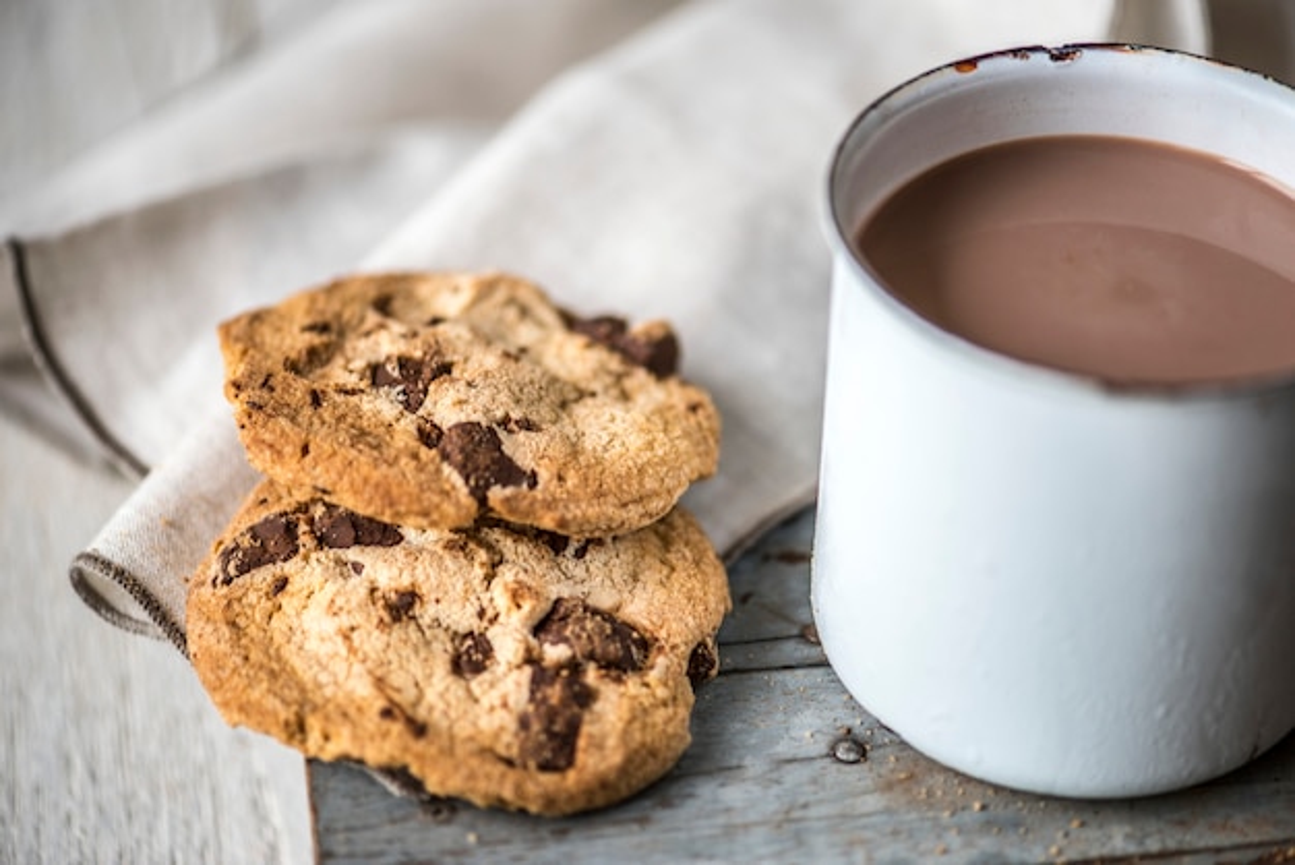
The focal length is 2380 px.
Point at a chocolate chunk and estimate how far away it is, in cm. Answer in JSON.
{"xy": [594, 636], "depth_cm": 32.7}
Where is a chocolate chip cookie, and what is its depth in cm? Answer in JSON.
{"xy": [460, 648], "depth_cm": 32.5}
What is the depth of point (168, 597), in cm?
35.3
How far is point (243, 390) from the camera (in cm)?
34.3
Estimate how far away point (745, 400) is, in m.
0.406
